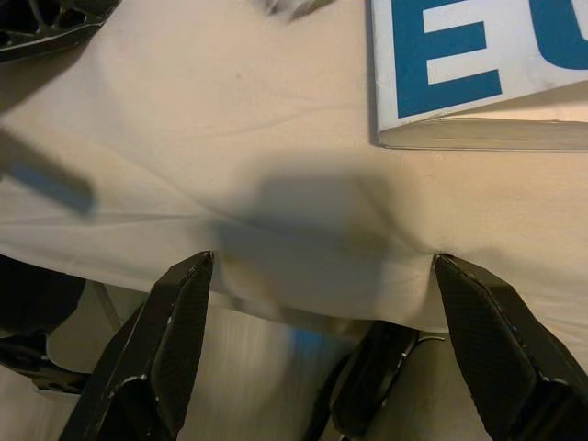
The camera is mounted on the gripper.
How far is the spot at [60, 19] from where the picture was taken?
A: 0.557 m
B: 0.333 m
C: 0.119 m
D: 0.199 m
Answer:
C
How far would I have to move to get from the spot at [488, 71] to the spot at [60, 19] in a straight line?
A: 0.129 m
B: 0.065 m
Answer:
A
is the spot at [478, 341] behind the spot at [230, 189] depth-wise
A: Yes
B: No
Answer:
B
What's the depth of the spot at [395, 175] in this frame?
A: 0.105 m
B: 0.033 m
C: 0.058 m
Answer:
A
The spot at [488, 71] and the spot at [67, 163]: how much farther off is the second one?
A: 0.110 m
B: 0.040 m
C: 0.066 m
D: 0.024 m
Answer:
B
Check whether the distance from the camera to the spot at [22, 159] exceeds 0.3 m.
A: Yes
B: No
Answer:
B
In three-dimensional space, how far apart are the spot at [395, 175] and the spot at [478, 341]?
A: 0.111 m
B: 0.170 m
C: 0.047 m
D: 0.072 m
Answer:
C
